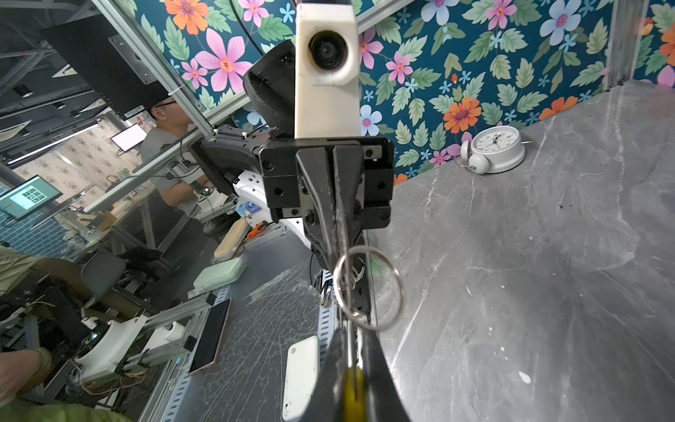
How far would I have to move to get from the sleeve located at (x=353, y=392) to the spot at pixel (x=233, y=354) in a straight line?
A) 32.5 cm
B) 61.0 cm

B

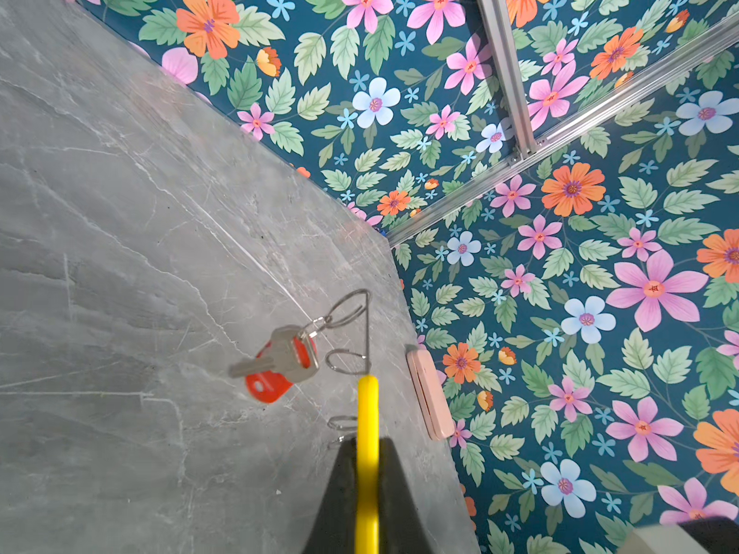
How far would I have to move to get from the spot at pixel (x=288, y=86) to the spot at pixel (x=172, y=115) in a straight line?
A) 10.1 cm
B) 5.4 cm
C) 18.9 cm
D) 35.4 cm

C

